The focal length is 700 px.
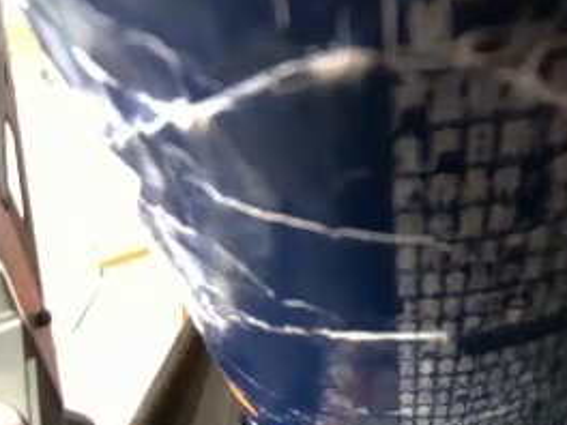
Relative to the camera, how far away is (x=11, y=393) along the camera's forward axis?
0.34m

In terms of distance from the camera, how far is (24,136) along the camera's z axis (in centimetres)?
46.1

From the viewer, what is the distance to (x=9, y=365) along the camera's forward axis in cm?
35.2

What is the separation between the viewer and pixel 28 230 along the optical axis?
0.41 m

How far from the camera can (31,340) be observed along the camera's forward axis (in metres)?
0.36
